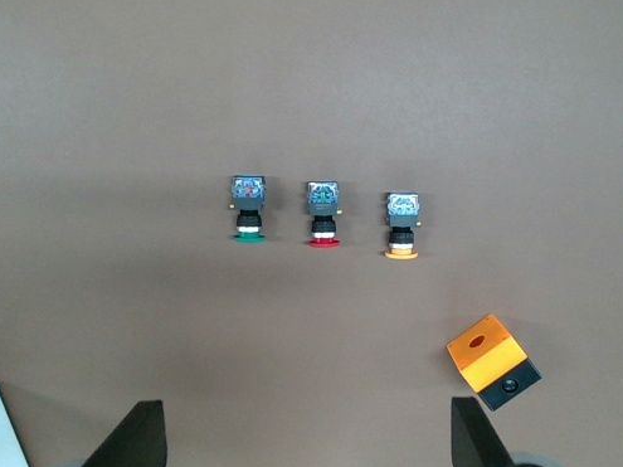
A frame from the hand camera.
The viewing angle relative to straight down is 12 deg.
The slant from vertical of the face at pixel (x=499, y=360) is 82 deg.
